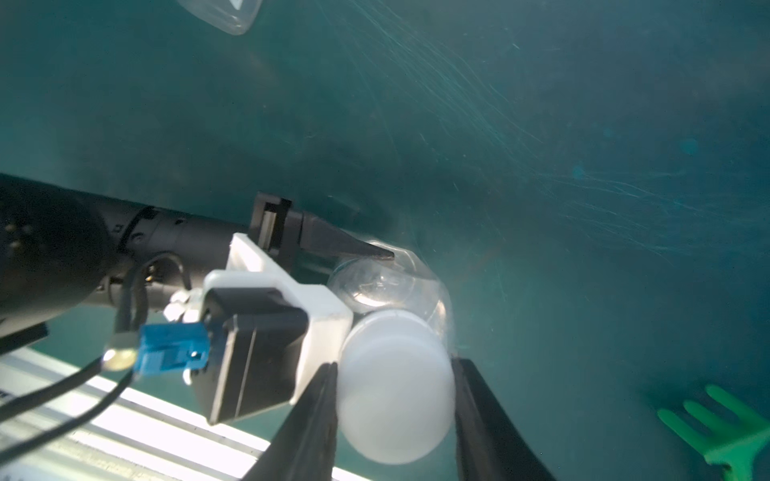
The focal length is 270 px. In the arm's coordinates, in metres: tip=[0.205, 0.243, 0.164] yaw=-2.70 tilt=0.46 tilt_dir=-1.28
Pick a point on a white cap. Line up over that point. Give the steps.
White cap: at (394, 387)
Going straight down, the gripper lands at: (387, 379)
Gap right in the image ≈ 0.002 m
Gap up in the image ≈ 0.004 m
Image right, in the arm's axes = (cos(yaw), sin(yaw)) = (cos(-2.70), sin(-2.70)) = (-0.904, -0.427)
Image up, in the arm's axes = (-sin(yaw), cos(yaw)) = (0.427, -0.904)
Move = gap right × image right + gap up × image up = 0.002 × (-0.904, -0.427) + 0.004 × (0.427, -0.904) = (0.000, -0.004) m
Target = tip + move = (0.205, 0.243) + (0.000, -0.004) = (0.205, 0.239) m
Length of the move = √(0.000² + (-0.004)²) = 0.004 m
Lined up before moving (within 0.02 m)? 0.004 < 0.02, so yes
